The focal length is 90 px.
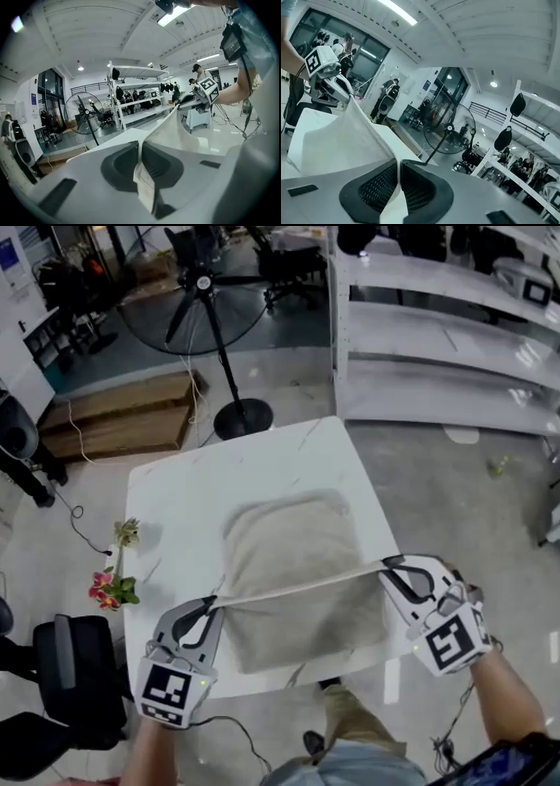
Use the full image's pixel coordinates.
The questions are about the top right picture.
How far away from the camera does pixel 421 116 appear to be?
14.672ft

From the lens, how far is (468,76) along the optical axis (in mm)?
5897

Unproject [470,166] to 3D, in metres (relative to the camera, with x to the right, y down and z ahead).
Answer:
(1.435, 1.459, 2.214)

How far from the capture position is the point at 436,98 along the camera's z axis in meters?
5.248

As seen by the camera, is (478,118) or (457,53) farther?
(478,118)

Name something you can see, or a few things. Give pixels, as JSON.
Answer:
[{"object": "towel", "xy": [344, 137]}]

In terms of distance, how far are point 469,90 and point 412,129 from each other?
5.713 metres

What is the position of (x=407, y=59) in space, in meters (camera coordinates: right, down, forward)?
(-0.440, -2.028, 3.239)

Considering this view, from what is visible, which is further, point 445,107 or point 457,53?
point 457,53

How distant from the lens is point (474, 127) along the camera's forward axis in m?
1.283

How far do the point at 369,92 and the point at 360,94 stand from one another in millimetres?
639

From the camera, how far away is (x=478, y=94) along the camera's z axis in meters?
6.973

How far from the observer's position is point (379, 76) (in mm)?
2486

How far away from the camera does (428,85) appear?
13.931ft

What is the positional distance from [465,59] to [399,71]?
197.0 cm

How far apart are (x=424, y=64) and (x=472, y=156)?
3.406 m

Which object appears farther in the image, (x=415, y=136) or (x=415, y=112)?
(x=415, y=112)

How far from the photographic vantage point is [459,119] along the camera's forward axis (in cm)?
136.8
